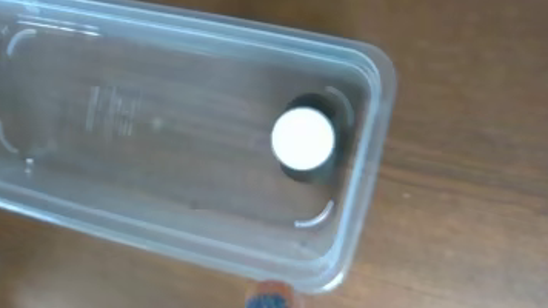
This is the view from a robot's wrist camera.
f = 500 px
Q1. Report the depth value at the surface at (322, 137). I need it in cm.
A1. 24.6 centimeters or so.

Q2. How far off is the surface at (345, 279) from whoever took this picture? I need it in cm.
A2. 36.1 centimeters or so.

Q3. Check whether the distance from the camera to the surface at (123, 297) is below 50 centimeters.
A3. yes

